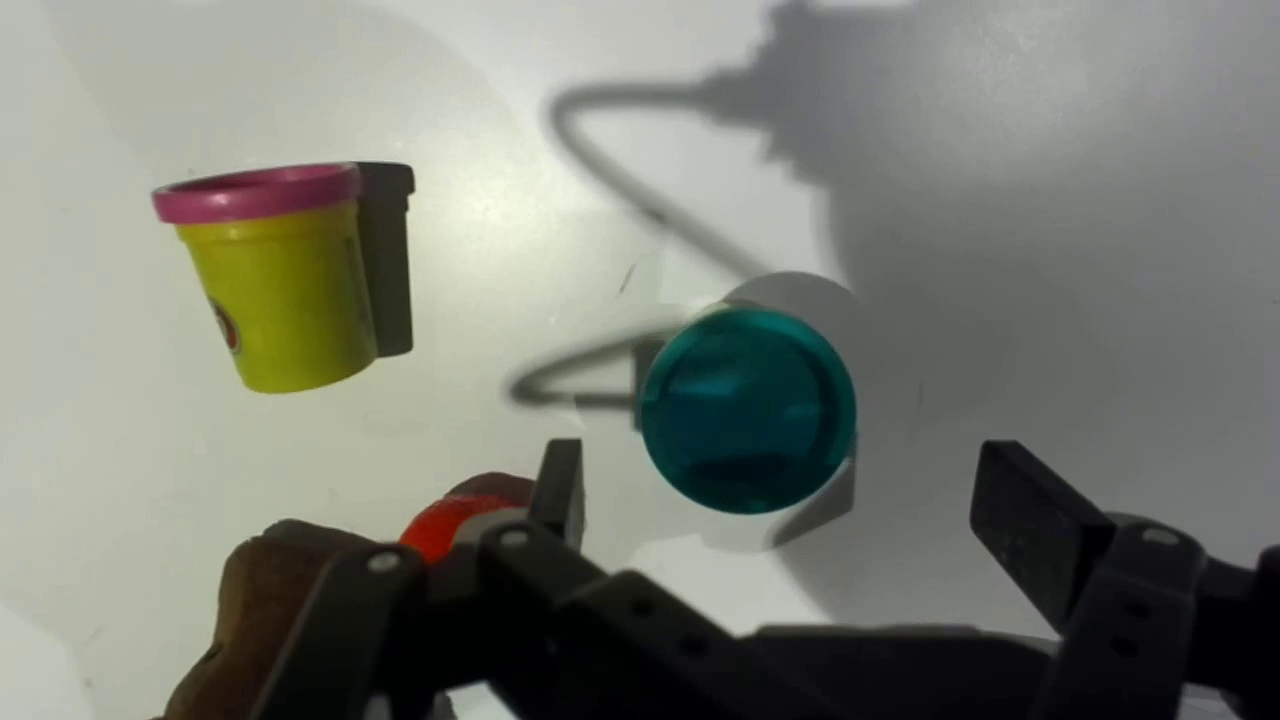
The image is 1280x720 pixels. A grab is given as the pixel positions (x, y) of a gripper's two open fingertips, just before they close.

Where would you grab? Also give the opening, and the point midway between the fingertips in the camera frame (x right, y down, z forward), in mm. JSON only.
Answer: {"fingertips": [[288, 120], [325, 427]], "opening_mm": 88, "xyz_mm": [-96, -23, 210]}

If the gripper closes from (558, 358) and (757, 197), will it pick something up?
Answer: No

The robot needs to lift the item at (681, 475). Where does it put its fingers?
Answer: [[610, 408], [875, 351]]

